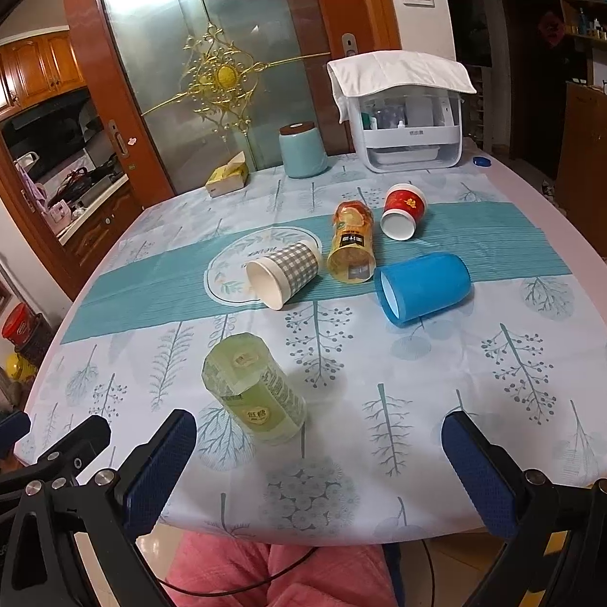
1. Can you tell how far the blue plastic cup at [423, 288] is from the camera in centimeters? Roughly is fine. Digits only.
36
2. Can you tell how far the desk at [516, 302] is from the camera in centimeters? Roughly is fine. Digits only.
38
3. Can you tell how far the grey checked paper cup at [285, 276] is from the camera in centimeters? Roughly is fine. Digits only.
42
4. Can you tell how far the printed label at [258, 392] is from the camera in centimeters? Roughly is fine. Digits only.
24
